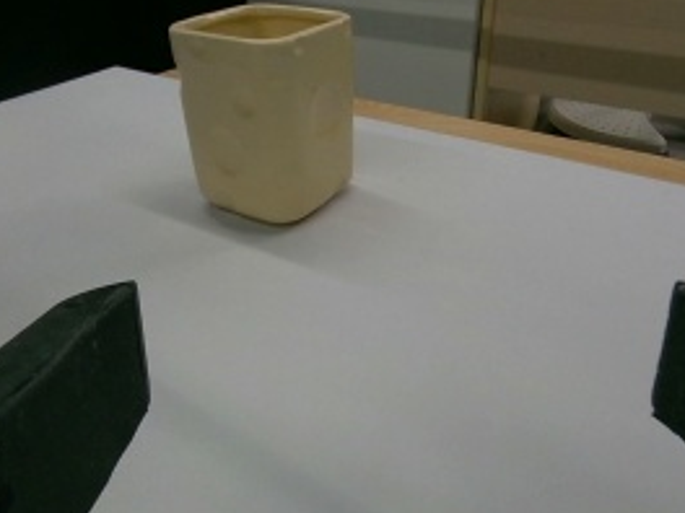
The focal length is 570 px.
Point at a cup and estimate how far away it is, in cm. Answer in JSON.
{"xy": [263, 55], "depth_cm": 27.6}
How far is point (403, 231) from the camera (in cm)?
33.3
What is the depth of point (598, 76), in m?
1.35
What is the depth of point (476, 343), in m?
0.25
